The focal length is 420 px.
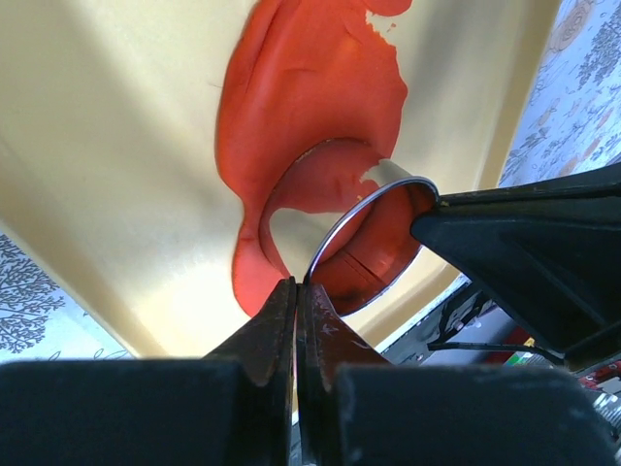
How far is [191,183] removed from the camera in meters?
0.132

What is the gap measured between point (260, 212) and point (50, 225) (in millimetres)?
70

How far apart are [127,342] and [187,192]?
0.059 metres

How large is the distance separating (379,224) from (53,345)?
0.441 feet

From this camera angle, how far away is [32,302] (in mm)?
123

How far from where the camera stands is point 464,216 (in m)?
0.164

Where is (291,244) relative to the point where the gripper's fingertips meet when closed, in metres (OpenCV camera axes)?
(-0.003, -0.016, 0.004)

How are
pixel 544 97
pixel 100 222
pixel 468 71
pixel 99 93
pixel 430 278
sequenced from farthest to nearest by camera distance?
1. pixel 430 278
2. pixel 544 97
3. pixel 468 71
4. pixel 100 222
5. pixel 99 93

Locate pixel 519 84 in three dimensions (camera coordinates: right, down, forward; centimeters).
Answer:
(10.9, -7.7, 21.8)

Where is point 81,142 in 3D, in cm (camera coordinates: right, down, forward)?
(-5.7, -2.3, 10.3)

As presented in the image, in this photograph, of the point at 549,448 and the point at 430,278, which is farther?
the point at 430,278

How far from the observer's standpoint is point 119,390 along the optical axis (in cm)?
3.2

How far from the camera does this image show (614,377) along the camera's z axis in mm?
152

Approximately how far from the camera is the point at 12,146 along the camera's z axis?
9.4 cm

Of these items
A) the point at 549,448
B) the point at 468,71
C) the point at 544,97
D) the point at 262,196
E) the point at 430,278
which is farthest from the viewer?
the point at 430,278

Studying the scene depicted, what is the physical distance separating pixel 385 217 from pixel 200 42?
109mm

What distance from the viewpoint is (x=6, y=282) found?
4.51 inches

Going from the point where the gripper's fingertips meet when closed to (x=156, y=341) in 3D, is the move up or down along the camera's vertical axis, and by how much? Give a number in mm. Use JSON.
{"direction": "down", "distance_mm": 23}

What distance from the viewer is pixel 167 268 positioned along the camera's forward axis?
0.147 meters

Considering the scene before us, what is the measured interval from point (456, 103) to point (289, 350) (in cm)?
16.2

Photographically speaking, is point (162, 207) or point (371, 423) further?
point (162, 207)

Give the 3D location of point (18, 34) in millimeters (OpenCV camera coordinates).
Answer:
(-59, -40, 83)

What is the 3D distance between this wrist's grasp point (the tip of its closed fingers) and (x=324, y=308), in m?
0.041

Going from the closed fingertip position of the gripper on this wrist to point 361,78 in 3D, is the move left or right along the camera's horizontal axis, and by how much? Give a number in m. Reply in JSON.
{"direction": "right", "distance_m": 0.022}

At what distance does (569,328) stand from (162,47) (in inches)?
6.91

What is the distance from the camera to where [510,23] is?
18.9cm

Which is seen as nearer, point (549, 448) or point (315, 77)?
point (549, 448)
